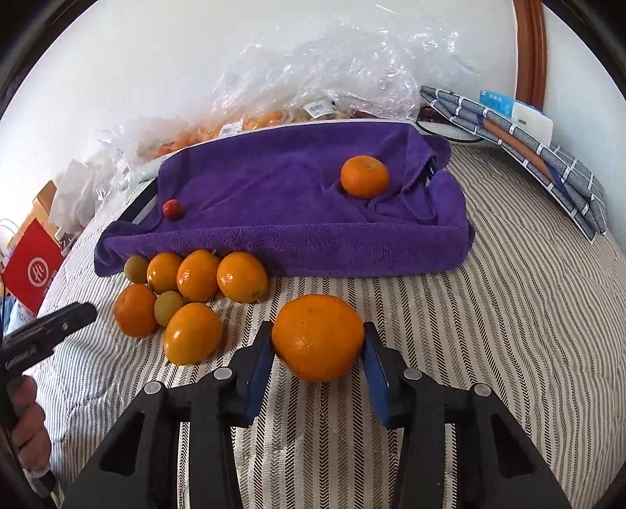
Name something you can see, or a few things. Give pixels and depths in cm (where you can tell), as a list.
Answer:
- red bag [33,266]
- blue box [497,102]
- purple towel [297,203]: 20.6 cm
- small red fruit [173,208]: 22.0 cm
- large orange [318,337]: 9.8 cm

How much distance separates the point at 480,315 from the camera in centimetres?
12.2

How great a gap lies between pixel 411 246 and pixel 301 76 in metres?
0.382

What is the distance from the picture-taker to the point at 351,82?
0.967ft

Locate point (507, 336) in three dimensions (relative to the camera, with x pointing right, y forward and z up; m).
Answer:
(0.116, 0.109, -0.042)

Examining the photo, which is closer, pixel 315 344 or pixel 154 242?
pixel 315 344

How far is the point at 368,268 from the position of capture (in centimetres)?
14.4

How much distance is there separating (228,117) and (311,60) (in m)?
0.187

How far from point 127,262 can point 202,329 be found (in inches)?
4.95

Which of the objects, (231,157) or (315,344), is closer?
(315,344)

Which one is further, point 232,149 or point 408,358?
point 232,149

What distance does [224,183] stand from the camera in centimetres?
26.0

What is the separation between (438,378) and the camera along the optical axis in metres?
0.105

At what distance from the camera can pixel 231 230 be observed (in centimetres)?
14.6

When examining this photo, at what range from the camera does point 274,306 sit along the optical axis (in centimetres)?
14.8

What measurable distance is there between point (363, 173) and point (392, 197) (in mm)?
31

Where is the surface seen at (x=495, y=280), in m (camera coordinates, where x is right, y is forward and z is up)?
(0.125, 0.135, -0.010)

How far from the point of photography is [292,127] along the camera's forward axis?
0.904 ft
